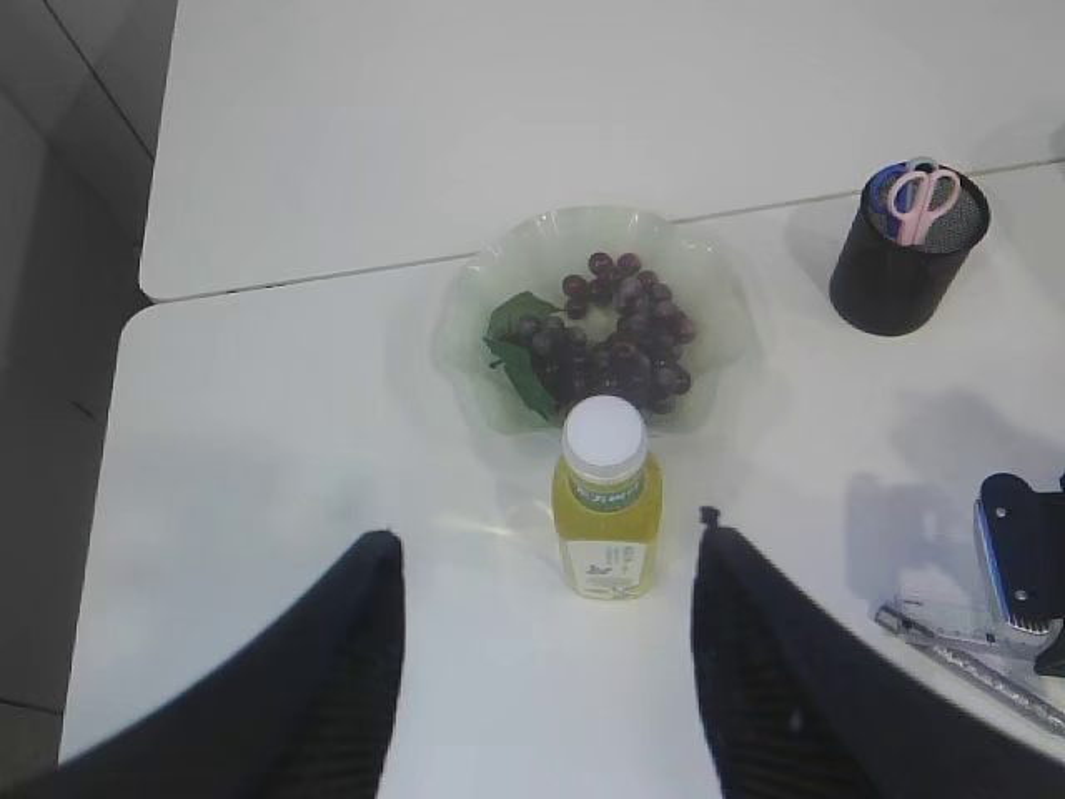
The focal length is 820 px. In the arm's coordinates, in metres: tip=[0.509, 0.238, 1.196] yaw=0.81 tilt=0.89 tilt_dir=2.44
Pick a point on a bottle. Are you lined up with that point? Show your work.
Bottle: at (608, 478)
Spot straight below the gripper: (589, 785)
Error right in the picture ≈ 0.014 m
Error up in the picture ≈ 0.118 m
Picture right, in the arm's axes = (cos(yaw), sin(yaw)) = (cos(0.81), sin(0.81)) = (0.689, 0.724)
Picture up, in the arm's axes = (-sin(yaw), cos(yaw)) = (-0.724, 0.689)
Move = error right * picture right + error up * picture up = 0.014 * (0.689, 0.724) + 0.118 * (-0.724, 0.689) = (-0.076, 0.091) m
Goal = tip + move = (0.509, 0.238) + (-0.076, 0.091) = (0.433, 0.329) m
Distance to move = sqrt((-0.076)^2 + 0.091^2) = 0.119 m
Lined up (within 0.02 m)? 0.119 >= 0.02, so no
